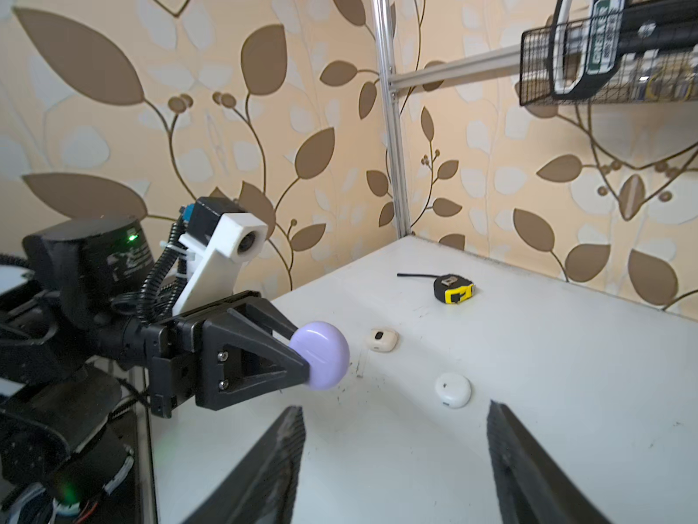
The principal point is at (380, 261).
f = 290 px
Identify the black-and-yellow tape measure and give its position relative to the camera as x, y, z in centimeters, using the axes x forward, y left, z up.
(59.0, -12.5, -6.0)
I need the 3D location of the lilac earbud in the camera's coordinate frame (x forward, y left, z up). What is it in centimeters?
(22.7, 5.5, -6.2)
